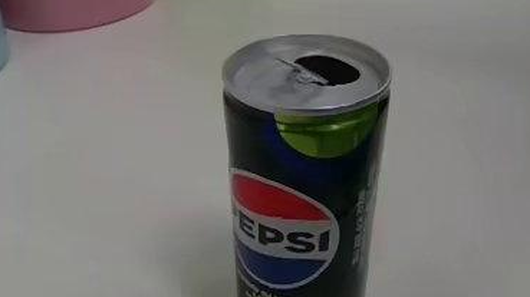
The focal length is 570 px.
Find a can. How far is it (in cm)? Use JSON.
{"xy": [306, 138], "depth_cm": 15.9}
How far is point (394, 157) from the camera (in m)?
0.308
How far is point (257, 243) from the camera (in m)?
0.191
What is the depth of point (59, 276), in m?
0.247
